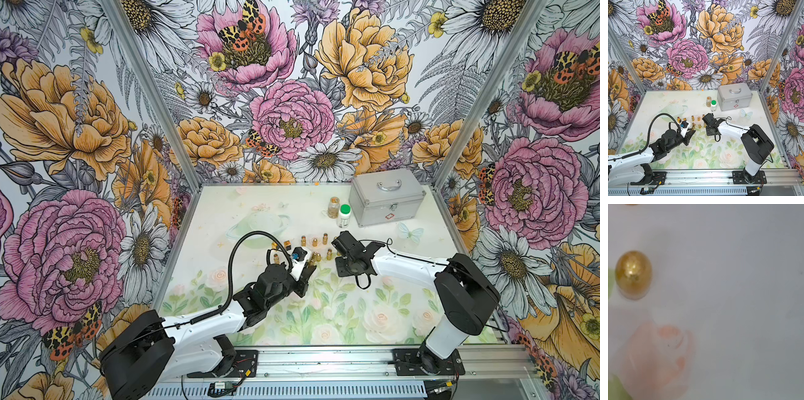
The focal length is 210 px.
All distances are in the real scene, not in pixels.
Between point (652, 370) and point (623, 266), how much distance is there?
2.48 inches

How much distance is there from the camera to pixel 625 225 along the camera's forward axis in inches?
4.62

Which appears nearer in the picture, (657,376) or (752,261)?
(657,376)

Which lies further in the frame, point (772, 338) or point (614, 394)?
point (772, 338)

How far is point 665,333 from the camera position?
0.397 ft

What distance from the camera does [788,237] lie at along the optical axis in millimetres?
147

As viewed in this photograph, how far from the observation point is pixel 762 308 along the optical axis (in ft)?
0.459

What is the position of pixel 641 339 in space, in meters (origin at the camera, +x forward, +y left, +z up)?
(0.116, 0.037, -0.020)

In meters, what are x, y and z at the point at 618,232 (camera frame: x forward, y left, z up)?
(0.116, 0.050, 0.038)

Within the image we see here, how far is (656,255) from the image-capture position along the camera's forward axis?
0.122 meters

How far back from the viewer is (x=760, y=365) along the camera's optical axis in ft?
0.452

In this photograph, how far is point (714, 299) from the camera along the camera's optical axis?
0.131 m

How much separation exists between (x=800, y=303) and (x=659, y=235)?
0.090 meters

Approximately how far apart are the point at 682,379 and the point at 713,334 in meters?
0.031

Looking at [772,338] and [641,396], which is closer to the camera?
[641,396]

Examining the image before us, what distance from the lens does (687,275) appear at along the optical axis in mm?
127

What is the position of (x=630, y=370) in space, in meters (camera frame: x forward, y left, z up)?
(0.113, 0.043, -0.038)

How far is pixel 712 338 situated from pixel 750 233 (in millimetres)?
61

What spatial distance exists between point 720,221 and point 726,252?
0.054 ft

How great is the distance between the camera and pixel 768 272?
0.466 feet

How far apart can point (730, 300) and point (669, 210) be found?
0.197 ft
